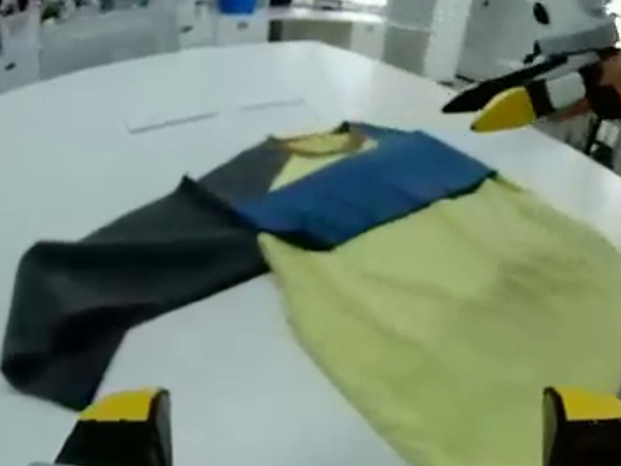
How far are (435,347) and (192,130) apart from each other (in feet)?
1.347

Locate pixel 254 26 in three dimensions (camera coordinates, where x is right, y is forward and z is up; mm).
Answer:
(-428, 2267, 1437)

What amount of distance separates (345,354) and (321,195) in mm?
171

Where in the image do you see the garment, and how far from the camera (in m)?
(452, 308), 0.246 m

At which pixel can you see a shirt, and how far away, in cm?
[409,264], 28.1 cm

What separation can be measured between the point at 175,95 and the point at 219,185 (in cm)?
34.7

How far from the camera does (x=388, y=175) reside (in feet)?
1.276

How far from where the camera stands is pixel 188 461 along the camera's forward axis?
152 mm

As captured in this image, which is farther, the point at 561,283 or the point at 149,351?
the point at 561,283

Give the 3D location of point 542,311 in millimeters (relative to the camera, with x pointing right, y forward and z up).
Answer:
(184, 246, -63)

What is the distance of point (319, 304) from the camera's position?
0.240 m

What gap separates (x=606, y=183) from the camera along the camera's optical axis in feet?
1.605

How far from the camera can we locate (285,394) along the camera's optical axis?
0.190 meters

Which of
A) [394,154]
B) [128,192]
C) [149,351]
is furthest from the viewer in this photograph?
[394,154]

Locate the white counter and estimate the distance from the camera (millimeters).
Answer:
[133,161], 393 millimeters

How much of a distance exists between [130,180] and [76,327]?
7.98 inches

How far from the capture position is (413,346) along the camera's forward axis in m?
0.218

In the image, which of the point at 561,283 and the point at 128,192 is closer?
the point at 561,283

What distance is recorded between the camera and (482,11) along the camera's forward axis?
3.848 m

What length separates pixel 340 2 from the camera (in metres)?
4.221
